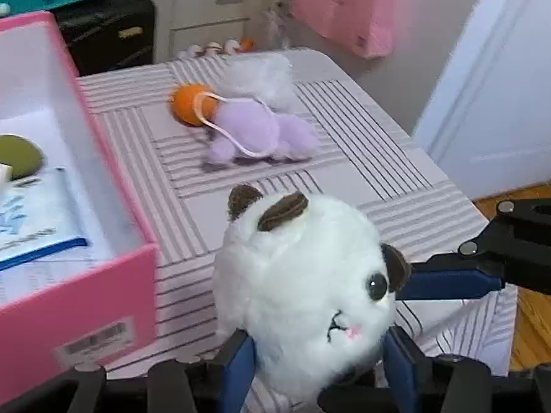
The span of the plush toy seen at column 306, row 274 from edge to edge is 6.6cm.
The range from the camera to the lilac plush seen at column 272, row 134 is 41.5cm.
